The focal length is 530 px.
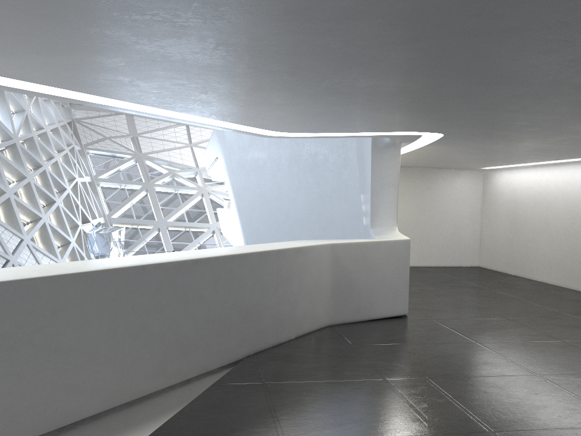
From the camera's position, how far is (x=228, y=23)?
4023 millimetres

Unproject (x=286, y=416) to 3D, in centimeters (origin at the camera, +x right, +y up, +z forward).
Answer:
(-5, -231, 614)

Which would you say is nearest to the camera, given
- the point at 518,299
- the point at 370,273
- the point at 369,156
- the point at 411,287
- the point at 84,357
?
the point at 84,357

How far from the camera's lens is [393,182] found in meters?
12.9

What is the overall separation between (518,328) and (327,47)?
8.42m

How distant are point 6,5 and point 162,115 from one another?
170 inches

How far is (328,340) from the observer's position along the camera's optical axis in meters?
9.49

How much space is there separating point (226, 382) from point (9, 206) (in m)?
24.3

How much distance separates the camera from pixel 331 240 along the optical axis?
11.2m

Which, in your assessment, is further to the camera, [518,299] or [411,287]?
[411,287]

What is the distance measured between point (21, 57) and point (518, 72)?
16.2ft

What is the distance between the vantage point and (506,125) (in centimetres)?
904

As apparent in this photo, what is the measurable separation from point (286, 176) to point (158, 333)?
1295 centimetres

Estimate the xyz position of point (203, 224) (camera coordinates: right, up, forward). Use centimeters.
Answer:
(-813, -58, 4914)

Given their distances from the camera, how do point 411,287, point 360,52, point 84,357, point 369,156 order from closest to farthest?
point 360,52 → point 84,357 → point 369,156 → point 411,287

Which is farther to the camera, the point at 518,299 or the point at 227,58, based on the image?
the point at 518,299

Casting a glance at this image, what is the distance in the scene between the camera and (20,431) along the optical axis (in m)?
5.34

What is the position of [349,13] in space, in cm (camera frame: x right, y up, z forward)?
(43, 149, 385)

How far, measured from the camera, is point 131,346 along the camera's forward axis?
649 cm

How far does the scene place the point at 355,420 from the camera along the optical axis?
610 cm

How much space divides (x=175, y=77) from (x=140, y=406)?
402 centimetres

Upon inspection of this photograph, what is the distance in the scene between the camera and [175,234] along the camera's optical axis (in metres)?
49.1

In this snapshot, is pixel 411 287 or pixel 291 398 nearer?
pixel 291 398
